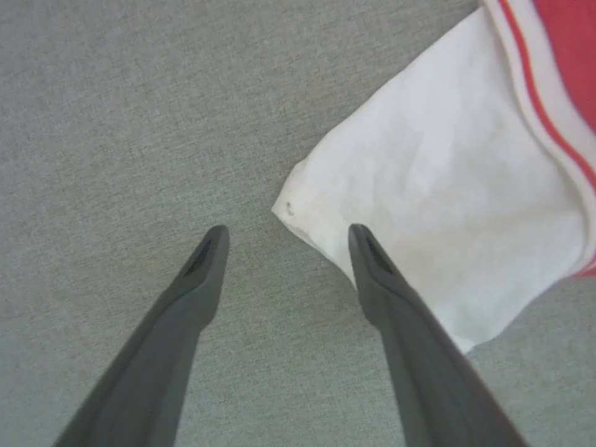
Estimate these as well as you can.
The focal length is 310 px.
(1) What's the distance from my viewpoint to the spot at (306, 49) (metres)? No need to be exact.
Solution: Its depth is about 0.14 m.
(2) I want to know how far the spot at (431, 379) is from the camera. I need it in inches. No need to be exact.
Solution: Estimated at 3 in.
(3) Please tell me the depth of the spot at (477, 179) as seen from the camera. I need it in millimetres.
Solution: Maybe 145 mm.
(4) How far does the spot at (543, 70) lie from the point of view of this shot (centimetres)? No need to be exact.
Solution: About 13 cm.
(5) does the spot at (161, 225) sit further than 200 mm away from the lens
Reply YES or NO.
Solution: NO.
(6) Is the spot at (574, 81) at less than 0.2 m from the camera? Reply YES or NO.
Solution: YES.
